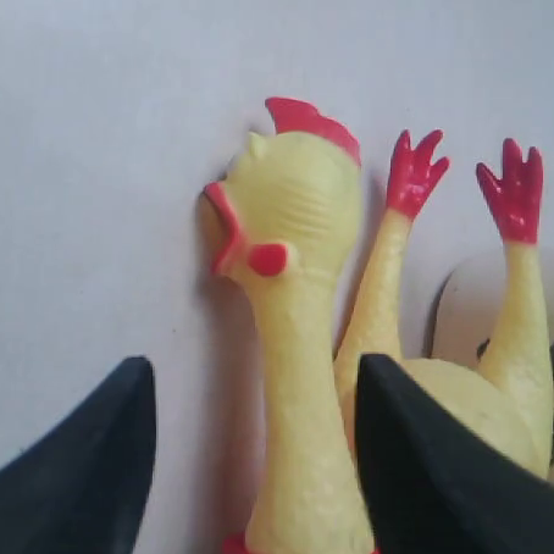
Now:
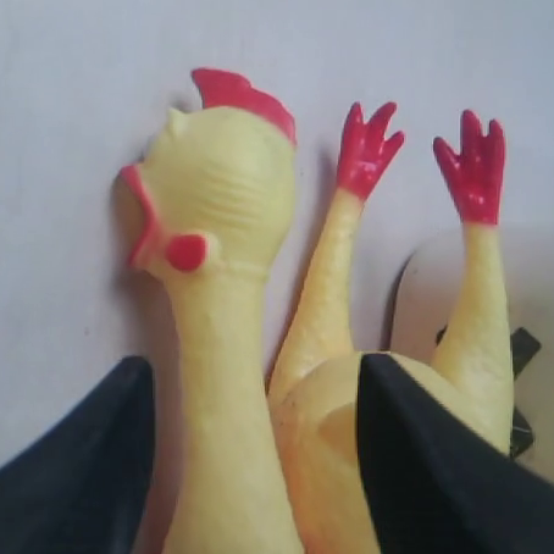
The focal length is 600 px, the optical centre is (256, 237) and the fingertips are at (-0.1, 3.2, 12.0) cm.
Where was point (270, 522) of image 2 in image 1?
[346, 501]
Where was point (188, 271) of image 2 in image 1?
[270, 276]
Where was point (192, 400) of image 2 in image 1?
[274, 389]
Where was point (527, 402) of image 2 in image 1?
out of view
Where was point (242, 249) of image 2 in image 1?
[316, 257]
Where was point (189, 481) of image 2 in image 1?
[272, 462]
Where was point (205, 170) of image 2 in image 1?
[284, 187]
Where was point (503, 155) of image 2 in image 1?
[541, 180]
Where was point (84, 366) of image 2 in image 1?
[172, 361]
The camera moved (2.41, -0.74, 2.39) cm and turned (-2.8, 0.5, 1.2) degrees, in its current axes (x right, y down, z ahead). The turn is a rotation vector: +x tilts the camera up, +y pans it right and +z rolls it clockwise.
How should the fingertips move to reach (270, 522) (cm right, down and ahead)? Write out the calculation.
Same point in image 1: (346, 501)
Lens distortion: small
Without the rotation = (346, 501) rotated by (2.8, -0.5, -1.2) degrees = (344, 465)
Parallax in x = 344 - 270 = 74 px
Pixels from centre = 344 - 256 = 88 px
Depth = (focal length * move right - pixels from centre * move ahead) / parallax = (600 * 2.41 - 88 * 2.39) / 74 = (1446 - 210.32) / 74 = 1235.68 / 74 = 16.7 cm
Right of the camera = (x - centre x) * depth / focal length = (270 - 256) * 16.7 / 600 = 0.4 cm
Down from the camera = (y - centre y) * depth / focal length = (522 - 237) * 16.7 / 600 = 7.9 cm
Offset = (right, down, depth) - fingertips = (0.4, 7.9, 16.7) - (-0.1, 3.2, 12.0) = (0.5, 4.7, 4.7) cm
Would the fingertips close on that exact spot? no
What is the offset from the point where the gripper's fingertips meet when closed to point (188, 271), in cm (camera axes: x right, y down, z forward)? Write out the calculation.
Same point in image 1: (270, 276)
Lens distortion: small
Without the rotation = (270, 276) rotated by (2.8, -0.5, -1.2) degrees = (265, 246)
Parallax in x = 265 - 188 = 77 px
Pixels from centre = 265 - 256 = 9 px
Depth = (focal length * move right - pixels from centre * move ahead) / parallax = (600 * 2.41 - 9 * 2.39) / 77 = (1446 - 21.51) / 77 = 1424.49 / 77 = 18.5 cm
Right of the camera = (x - centre x) * depth / focal length = (188 - 256) * 18.5 / 600 = -2.1 cm
Down from the camera = (y - centre y) * depth / focal length = (271 - 237) * 18.5 / 600 = 1.0 cm
Offset = (right, down, depth) - fingertips = (-2.1, 1.0, 18.5) - (-0.1, 3.2, 12.0) = (-2.0, -2.2, 6.5) cm
Would the fingertips close on that exact spot? no
